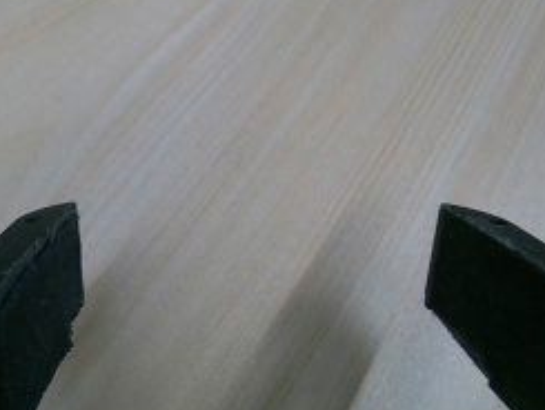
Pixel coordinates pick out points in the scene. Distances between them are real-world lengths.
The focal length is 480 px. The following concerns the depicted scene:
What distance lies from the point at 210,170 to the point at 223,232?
0.059 feet

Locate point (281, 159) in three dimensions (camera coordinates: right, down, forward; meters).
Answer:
(0.002, -0.013, 0.136)

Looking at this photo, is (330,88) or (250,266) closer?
(250,266)

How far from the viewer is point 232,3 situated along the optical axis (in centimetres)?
15.6

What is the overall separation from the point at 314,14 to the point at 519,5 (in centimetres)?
7.9

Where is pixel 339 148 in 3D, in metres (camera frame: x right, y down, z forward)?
(0.019, -0.016, 0.142)

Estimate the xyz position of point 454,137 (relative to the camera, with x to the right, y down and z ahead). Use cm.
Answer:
(5.4, -2.1, 15.3)

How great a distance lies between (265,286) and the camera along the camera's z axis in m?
0.12

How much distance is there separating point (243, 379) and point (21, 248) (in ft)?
0.20

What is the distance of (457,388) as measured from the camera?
12.2 cm

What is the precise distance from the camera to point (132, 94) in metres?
0.13

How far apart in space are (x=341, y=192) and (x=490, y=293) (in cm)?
5.7

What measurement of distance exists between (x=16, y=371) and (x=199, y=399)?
0.170 ft

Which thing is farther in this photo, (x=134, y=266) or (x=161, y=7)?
(x=161, y=7)

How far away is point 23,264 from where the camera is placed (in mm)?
67

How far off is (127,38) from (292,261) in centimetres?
8.2

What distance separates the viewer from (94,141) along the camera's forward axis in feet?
0.41

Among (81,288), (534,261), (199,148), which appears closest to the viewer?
(534,261)

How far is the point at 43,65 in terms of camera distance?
13.1cm

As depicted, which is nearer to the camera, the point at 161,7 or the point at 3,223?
the point at 3,223

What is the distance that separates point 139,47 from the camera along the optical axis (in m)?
0.14

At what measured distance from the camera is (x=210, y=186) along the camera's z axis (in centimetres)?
12.8

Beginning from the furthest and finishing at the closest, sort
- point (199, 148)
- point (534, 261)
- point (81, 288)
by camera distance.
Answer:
1. point (199, 148)
2. point (81, 288)
3. point (534, 261)
